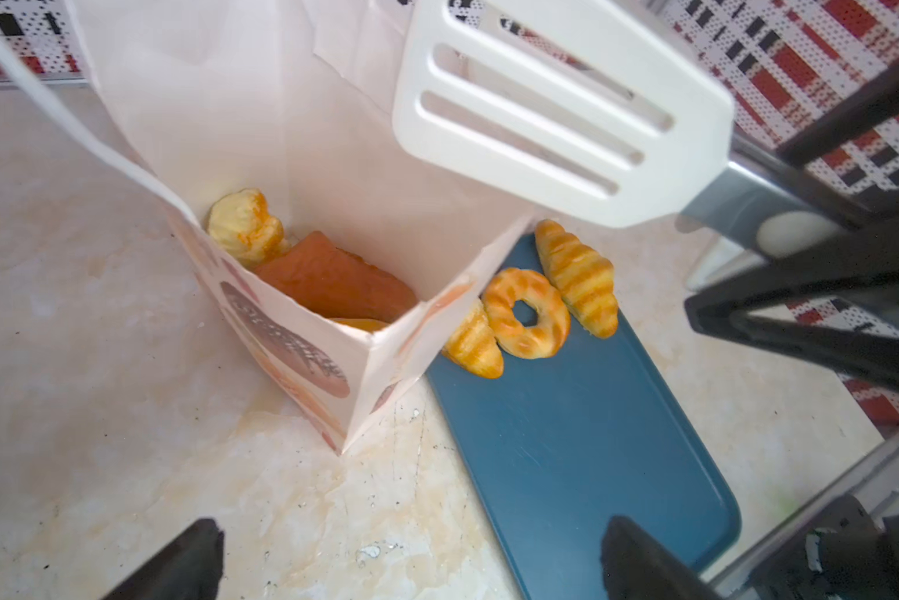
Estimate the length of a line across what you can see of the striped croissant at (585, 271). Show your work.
Physical size ≈ 6.4 cm
Edge pixels: (558, 290), (605, 258)
Size in the image = √((605 - 558)² + (290 - 258)²) = 57 px
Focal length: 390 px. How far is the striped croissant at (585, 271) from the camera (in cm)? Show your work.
Distance = focal length × physical size / size in the image = 390 × 6.4 / 57 = 43.8 cm
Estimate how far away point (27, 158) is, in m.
0.402
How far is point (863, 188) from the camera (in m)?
0.543
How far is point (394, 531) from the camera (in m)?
0.341
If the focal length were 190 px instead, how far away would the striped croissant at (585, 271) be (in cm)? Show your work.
Distance = focal length × physical size / size in the image = 190 × 6.4 / 57 = 21.3 cm
